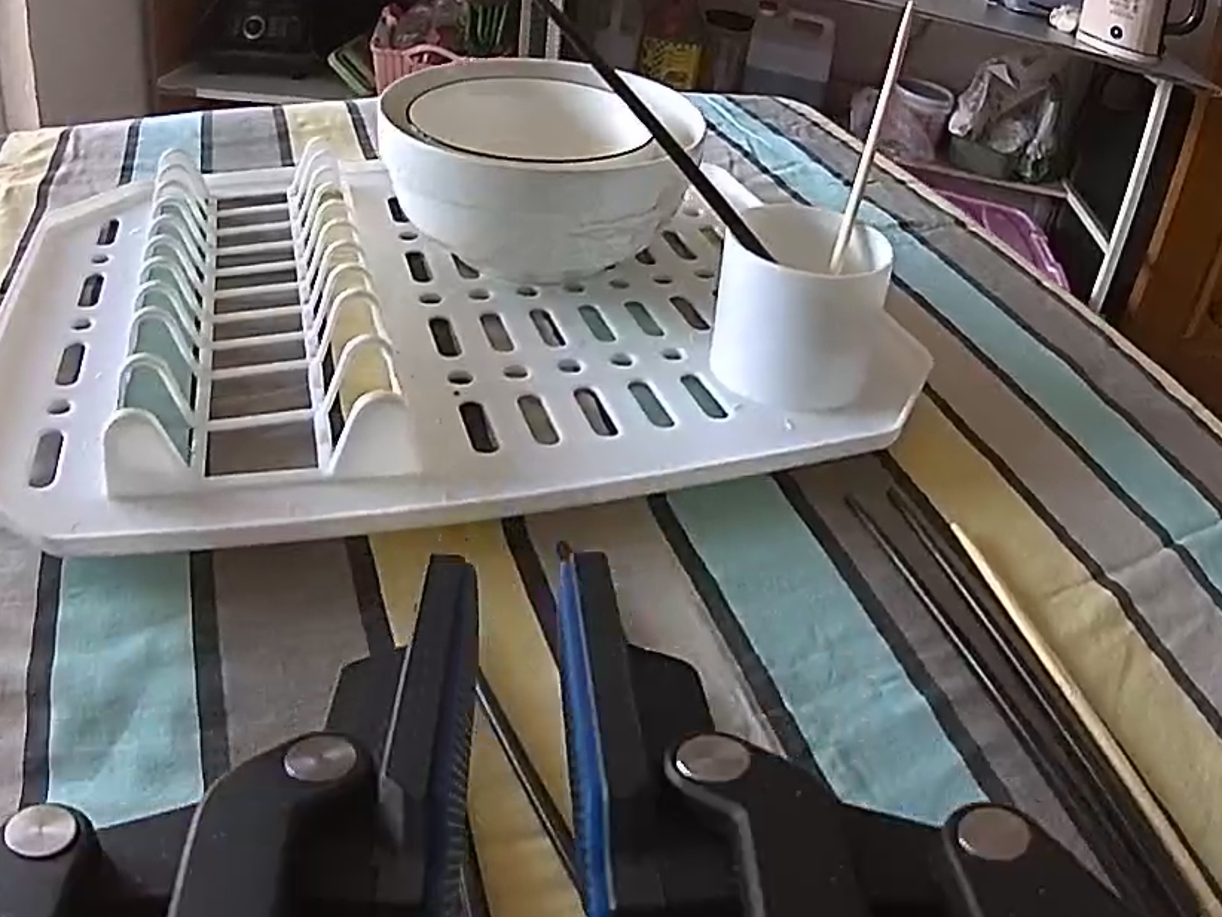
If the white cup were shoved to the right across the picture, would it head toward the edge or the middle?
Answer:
the edge
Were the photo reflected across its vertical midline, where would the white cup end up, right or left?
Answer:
left
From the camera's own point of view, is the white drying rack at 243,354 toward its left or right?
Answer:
left
